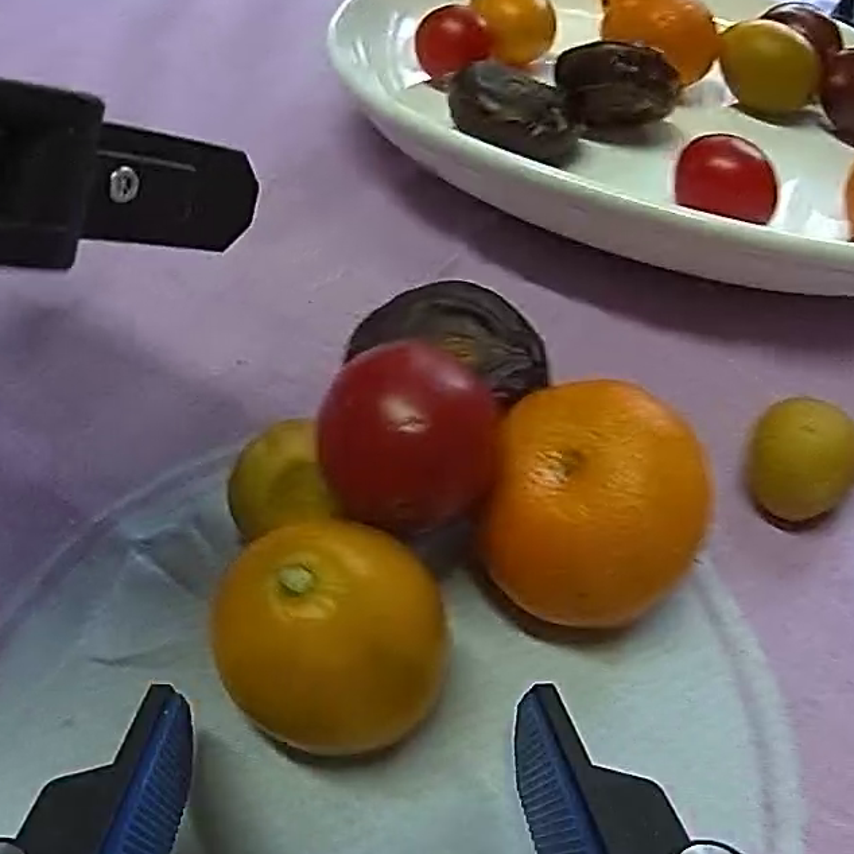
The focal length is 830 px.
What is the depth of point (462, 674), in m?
0.14
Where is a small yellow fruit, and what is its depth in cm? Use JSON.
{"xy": [804, 450], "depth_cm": 15.0}
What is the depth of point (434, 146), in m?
0.20
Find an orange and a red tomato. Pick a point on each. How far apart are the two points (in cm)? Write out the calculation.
Orange: at (594, 523), depth ≈ 12.5 cm
Red tomato: at (407, 426), depth ≈ 12.4 cm
Offset in the image plane ≈ 3.3 cm
Depth offset = 12.5 - 12.4 = 0.1 cm
Total distance = sqrt(offset in the image plane^2 + depth offset^2) = sqrt(3.3^2 + 0.1^2) = 3.3 cm
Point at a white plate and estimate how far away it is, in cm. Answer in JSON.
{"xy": [609, 201], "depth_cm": 17.3}
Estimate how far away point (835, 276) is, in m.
0.17
